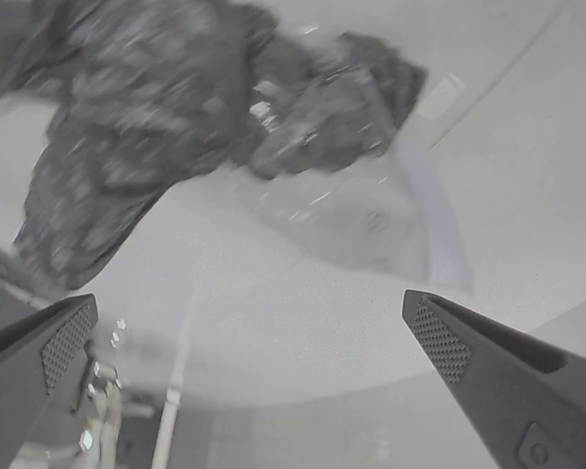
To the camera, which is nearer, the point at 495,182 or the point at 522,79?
the point at 522,79

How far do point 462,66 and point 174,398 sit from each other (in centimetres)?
120.3

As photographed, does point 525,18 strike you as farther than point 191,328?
No

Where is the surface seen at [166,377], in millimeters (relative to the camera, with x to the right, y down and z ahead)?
(-327, 406, 836)

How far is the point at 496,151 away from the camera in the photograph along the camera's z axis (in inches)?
7.24

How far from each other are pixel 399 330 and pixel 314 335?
113mm

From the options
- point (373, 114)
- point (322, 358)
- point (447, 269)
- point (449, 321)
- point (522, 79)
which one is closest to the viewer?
point (449, 321)

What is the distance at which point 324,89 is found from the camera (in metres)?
0.098

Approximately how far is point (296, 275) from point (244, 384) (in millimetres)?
585

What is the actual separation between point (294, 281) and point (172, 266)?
0.118 meters

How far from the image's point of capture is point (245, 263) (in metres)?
0.290

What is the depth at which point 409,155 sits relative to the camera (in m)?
0.187

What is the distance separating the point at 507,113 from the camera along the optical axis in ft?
0.529

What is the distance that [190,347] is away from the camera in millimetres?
537

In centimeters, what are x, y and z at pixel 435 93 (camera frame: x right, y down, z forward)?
(7.7, -6.9, 15.2)

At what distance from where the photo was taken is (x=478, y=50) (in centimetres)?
13.1

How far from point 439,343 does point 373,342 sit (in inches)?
16.45

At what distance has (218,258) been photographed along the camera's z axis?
28.3 cm

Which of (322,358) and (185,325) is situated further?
(322,358)

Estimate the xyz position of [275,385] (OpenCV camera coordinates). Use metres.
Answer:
(-0.033, 0.362, 0.769)

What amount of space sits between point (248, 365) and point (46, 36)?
2.049ft

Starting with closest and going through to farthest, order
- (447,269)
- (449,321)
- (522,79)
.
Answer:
(449,321) → (522,79) → (447,269)

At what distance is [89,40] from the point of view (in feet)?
0.216
